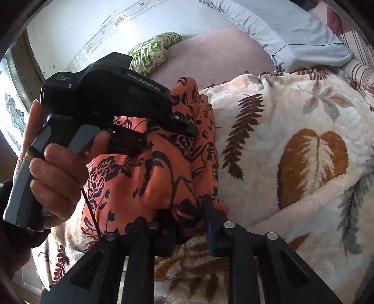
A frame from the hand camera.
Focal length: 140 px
Work out how far the blanket near (x=303, y=163) is from the camera's viewpoint. Give it in inches.
5.5 inches
which of the spot at pixel (x=167, y=81) and the spot at pixel (x=160, y=276) does the camera see from farther away
The spot at pixel (x=167, y=81)
How far from the camera would you say the green patterned pillow near (x=152, y=51) is (inches)?
14.0 inches
For this image, determine the depth of the spot at pixel (x=219, y=99). Give it in inches.
12.8 inches
For this image, determine the depth of the spot at pixel (x=251, y=151). Give it in inches.
7.5 inches
